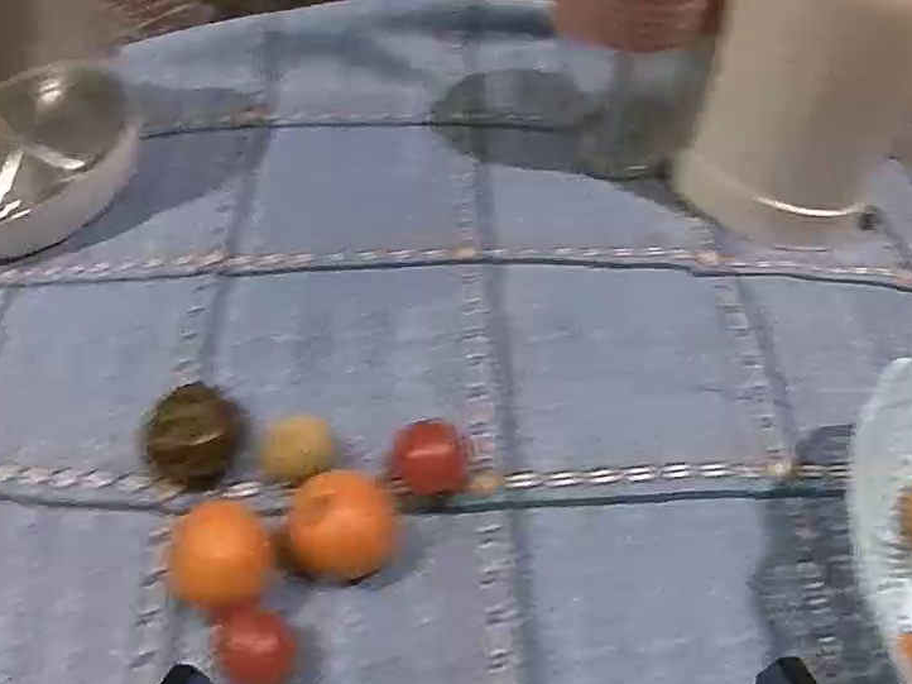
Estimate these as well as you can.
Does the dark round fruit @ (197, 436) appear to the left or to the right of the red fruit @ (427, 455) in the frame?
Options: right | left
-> left
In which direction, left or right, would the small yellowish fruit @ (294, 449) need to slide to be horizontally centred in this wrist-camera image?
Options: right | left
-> right
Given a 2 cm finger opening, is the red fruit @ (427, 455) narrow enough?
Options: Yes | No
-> No
